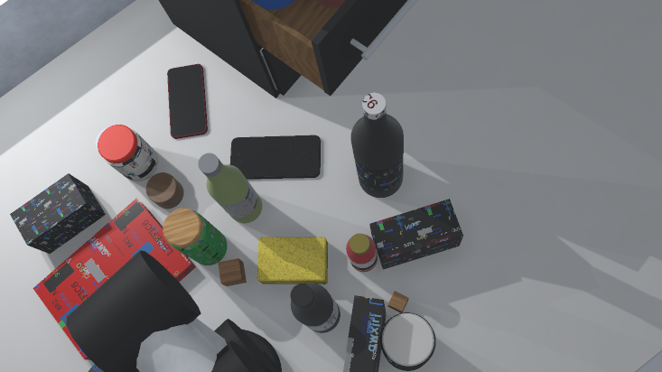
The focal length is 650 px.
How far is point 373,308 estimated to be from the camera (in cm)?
87.9

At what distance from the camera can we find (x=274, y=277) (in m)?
1.05

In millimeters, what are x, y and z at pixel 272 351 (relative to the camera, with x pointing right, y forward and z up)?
(-93, 1017, -262)

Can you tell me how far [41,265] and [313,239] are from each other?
49.6cm

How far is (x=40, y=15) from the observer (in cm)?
115.6

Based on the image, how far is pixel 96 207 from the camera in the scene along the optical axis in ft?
3.68

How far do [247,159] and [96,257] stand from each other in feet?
1.02

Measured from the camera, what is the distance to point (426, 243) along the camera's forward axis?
39.33 inches

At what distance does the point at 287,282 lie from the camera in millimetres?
1060

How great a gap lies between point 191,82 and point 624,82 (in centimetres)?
76.1

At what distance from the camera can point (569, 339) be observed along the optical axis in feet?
3.31

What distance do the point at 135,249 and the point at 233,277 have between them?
185 millimetres

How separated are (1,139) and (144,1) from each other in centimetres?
38.4

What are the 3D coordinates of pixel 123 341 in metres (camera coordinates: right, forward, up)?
(-0.236, 0.727, -0.177)

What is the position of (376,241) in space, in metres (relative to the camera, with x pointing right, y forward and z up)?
(0.070, 1.008, -0.086)

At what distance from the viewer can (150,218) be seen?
111.2cm

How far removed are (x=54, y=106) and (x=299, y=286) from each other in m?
0.68

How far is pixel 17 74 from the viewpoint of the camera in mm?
1228
